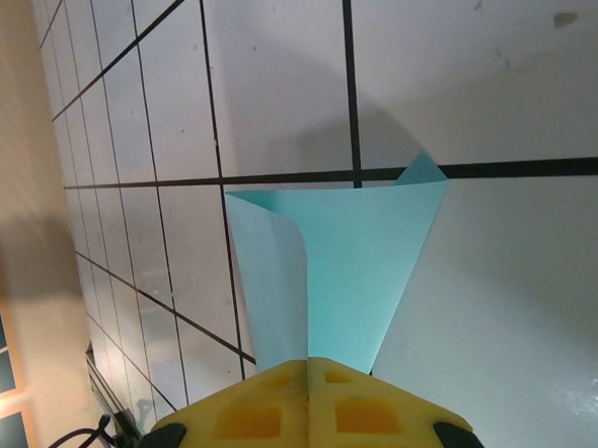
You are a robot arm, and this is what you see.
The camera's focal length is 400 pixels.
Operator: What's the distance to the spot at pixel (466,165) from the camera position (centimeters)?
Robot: The camera is 10.9 cm from the spot at pixel (466,165).
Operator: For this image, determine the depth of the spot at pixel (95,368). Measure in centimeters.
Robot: 65.8 cm.
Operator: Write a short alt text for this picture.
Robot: A yellow gripper at a curled turquoise sheet above white tiles.
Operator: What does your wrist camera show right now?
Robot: Your yellow gripper is at a folded light-blue sheet of what looks like paper, over a white tiled surface with dark lines between the tiles.
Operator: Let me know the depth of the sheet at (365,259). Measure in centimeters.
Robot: It's 12.5 cm away.
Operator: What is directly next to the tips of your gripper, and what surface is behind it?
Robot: A light-blue sheet is at the gripper tips, with the white tiled surface behind it.
